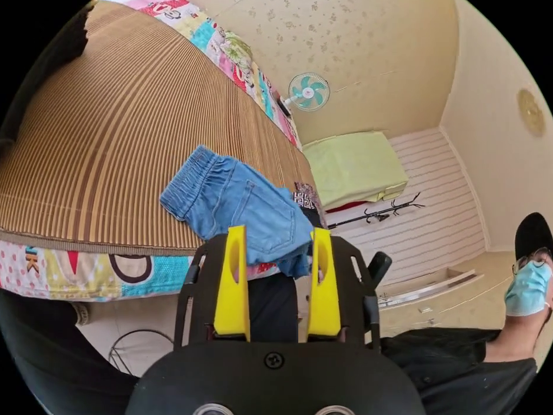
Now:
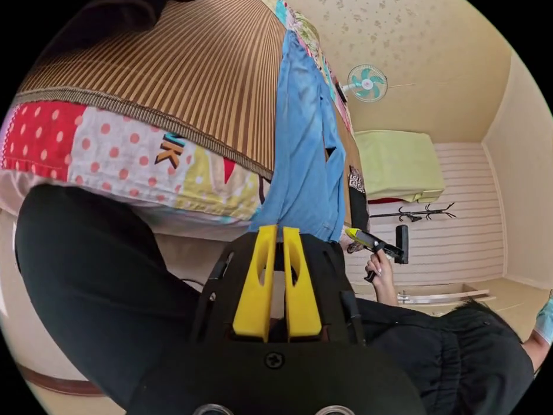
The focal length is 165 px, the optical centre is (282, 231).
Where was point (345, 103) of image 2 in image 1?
[288, 117]
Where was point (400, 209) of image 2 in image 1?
[366, 211]
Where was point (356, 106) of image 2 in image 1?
[301, 118]
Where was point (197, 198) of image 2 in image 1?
[62, 291]
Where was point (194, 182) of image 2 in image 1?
[53, 280]
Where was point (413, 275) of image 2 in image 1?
[392, 273]
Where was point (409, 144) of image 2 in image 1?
[363, 145]
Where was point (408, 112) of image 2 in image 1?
[357, 113]
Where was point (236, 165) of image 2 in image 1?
[80, 254]
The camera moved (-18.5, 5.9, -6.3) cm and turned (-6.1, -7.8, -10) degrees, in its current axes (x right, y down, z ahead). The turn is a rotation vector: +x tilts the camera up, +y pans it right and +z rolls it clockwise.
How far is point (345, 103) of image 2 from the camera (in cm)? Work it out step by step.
In image 1: (288, 117)
Lens distortion: too large to triangulate
Estimated depth: about 122.9 cm
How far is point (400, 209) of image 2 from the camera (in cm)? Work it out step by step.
In image 1: (366, 211)
Lens distortion: too large to triangulate
Estimated depth: about 203.4 cm
